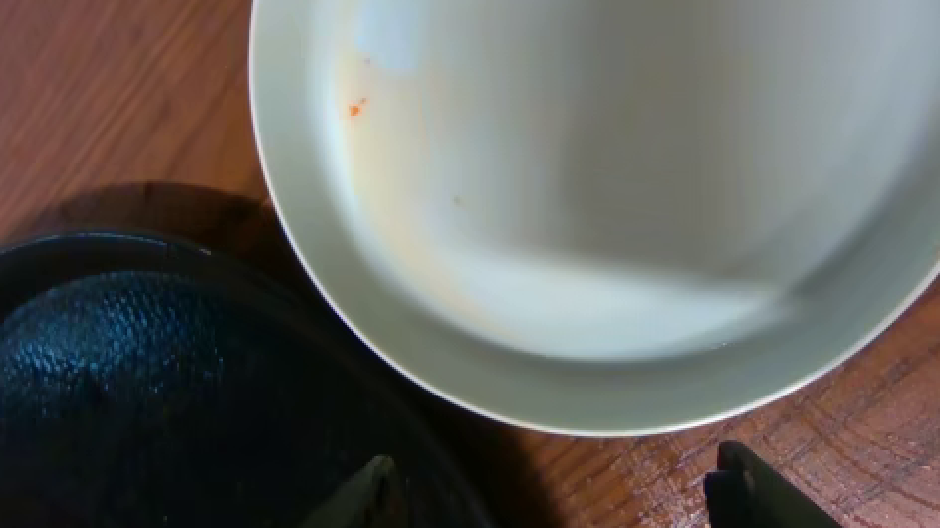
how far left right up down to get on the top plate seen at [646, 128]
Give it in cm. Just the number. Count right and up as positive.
2.7, 3.3
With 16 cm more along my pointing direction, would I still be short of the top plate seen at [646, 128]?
No
